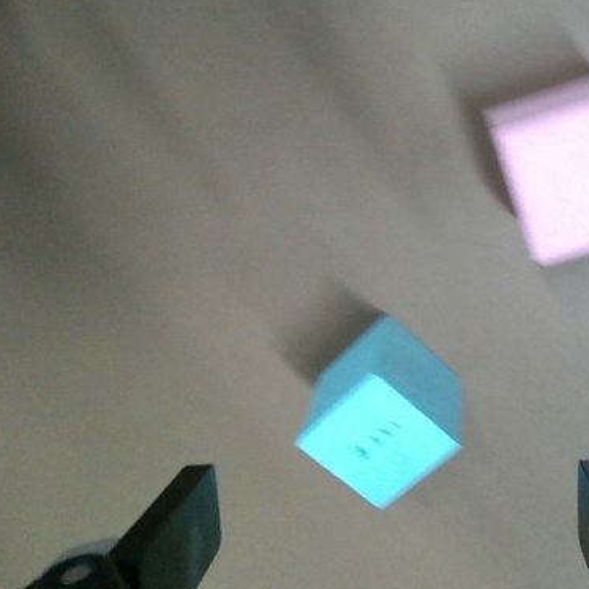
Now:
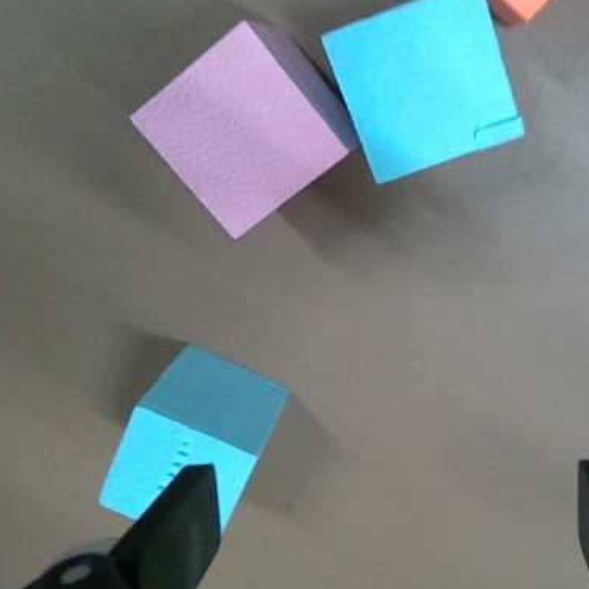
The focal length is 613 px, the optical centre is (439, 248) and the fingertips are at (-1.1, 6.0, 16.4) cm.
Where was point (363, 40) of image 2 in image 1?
out of view
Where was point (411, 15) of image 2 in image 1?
out of view
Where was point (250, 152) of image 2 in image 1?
[586, 195]
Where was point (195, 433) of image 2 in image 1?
[413, 409]
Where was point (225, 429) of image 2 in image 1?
[432, 411]
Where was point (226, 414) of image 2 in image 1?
[429, 396]
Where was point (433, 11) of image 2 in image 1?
out of view
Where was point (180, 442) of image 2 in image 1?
[396, 414]
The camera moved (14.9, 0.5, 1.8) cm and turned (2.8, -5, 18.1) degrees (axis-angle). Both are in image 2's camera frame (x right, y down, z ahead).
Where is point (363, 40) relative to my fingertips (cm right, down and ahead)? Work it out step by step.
In image 1: out of view, so can't triangulate
Depth ≈ 22.3 cm
Right of the camera = (x - centre x) · depth / focal length = (363 - 439) · 22.3 / 613 = -2.8 cm
Down from the camera = (y - centre y) · depth / focal length = (40 - 248) · 22.3 / 613 = -7.6 cm
Offset = (right, down, depth) - fingertips = (-2.8, -7.6, 22.3) - (-1.1, 6.0, 16.4) = (-1.7, -13.6, 5.9) cm
Between the fingers? no
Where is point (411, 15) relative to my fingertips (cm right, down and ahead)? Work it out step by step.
In image 1: out of view, so can't triangulate
Depth ≈ 22.1 cm
Right of the camera = (x - centre x) · depth / focal length = (411 - 439) · 22.1 / 613 = -1.0 cm
Down from the camera = (y - centre y) · depth / focal length = (15 - 248) · 22.1 / 613 = -8.4 cm
Offset = (right, down, depth) - fingertips = (-1.0, -8.4, 22.1) - (-1.1, 6.0, 16.4) = (0.1, -14.4, 5.7) cm
Between the fingers? no
